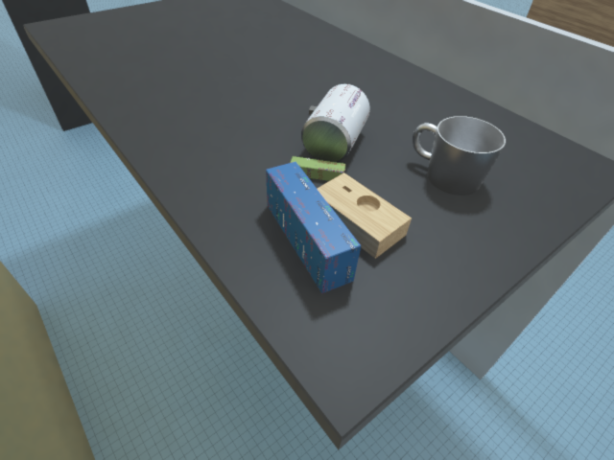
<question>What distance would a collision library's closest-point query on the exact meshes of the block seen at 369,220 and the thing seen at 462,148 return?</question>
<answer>about 0.102 metres</answer>
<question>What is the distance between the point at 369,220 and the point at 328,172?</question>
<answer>about 0.115 metres</answer>
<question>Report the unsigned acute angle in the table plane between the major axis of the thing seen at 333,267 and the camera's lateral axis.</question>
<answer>about 63 deg</answer>
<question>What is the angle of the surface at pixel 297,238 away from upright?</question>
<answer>about 0 deg</answer>
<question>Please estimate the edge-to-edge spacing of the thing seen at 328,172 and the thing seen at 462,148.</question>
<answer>about 0.106 metres</answer>
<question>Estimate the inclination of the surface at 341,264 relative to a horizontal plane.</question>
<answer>about 90 deg</answer>
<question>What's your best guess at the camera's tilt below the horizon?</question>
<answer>about 46 deg</answer>
